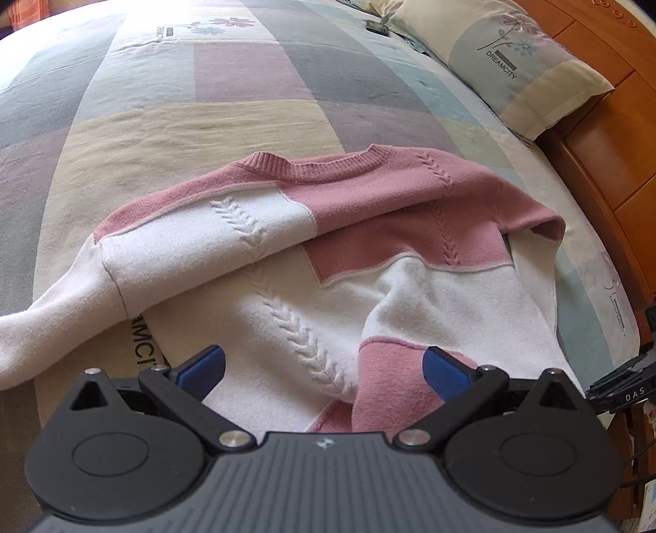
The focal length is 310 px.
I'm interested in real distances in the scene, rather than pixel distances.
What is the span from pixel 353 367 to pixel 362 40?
805 millimetres

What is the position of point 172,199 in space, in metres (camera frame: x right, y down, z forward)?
(-0.130, -0.066, 0.231)

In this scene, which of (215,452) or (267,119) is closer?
(215,452)

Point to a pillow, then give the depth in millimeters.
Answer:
(504,66), 543 millimeters

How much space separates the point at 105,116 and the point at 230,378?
0.35 m

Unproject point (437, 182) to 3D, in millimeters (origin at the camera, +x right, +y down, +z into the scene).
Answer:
(128, -107, 319)

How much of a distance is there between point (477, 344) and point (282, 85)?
427 millimetres

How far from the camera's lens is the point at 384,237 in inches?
11.56

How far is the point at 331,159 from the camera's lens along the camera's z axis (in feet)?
1.03

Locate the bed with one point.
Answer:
[204,102]

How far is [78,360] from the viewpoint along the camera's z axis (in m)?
0.17

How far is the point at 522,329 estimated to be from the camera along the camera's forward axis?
0.979 ft

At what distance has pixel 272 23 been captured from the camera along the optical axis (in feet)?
1.76

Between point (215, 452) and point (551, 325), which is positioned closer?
point (215, 452)

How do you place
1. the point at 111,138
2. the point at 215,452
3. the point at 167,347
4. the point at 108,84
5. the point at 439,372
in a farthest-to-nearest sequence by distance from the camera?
the point at 108,84 → the point at 111,138 → the point at 167,347 → the point at 439,372 → the point at 215,452

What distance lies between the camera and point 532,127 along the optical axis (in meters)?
0.59

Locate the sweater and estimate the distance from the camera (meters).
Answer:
[286,262], 0.250 meters

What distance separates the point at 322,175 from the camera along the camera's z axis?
29.7 cm

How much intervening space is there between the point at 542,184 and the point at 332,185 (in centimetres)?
56.0

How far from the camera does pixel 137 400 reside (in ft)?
0.27
